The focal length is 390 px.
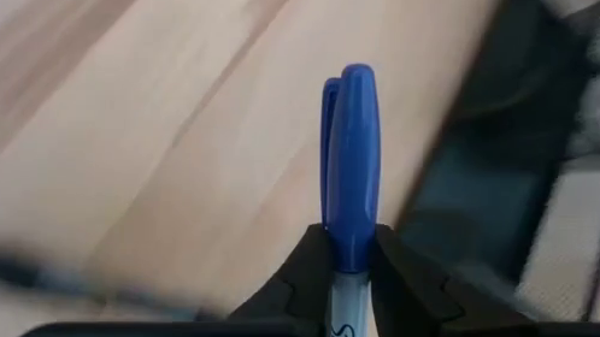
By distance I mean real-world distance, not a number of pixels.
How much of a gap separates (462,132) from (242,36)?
144 millimetres

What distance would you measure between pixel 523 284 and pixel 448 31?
185 mm

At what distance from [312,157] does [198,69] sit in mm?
72

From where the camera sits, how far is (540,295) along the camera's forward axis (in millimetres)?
282

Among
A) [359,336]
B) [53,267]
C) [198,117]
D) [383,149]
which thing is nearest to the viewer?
[359,336]

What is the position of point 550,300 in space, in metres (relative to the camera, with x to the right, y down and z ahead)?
(0.189, 0.100, 0.286)

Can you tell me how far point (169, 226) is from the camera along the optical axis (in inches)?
6.98

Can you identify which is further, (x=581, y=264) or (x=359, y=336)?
(x=581, y=264)

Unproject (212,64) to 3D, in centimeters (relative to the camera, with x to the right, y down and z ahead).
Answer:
(-4.2, -5.0, 18.9)

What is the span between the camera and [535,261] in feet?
0.92

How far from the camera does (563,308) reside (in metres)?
0.29

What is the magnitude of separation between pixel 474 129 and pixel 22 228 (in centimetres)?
24.3

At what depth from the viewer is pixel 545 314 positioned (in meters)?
0.28

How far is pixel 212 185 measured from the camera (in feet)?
0.61

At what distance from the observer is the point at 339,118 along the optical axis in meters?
0.10

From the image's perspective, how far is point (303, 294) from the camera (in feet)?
0.21

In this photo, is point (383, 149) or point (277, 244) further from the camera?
point (383, 149)
